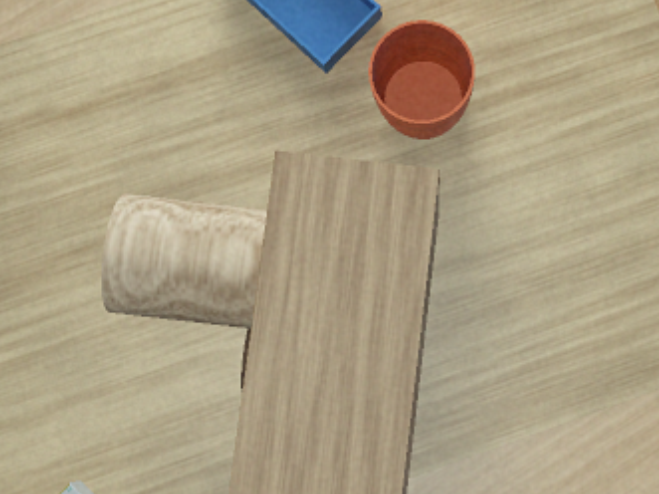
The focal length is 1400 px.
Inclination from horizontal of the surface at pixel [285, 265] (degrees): 0
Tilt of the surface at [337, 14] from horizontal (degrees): 0
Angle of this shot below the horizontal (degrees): 82
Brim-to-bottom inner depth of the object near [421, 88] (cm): 5.5
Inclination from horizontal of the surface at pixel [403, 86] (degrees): 1
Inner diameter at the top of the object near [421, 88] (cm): 4.6
